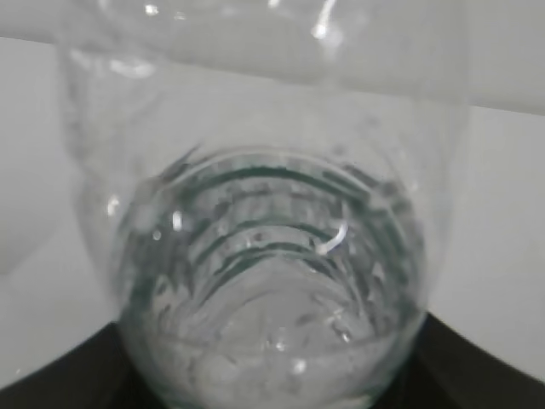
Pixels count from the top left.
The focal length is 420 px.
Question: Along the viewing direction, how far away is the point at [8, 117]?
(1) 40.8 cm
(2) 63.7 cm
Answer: 1

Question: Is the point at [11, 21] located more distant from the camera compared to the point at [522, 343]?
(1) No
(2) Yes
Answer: 2

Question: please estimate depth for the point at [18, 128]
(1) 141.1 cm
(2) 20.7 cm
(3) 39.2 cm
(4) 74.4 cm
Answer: 3

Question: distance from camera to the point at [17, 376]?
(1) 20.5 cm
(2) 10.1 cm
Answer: 1

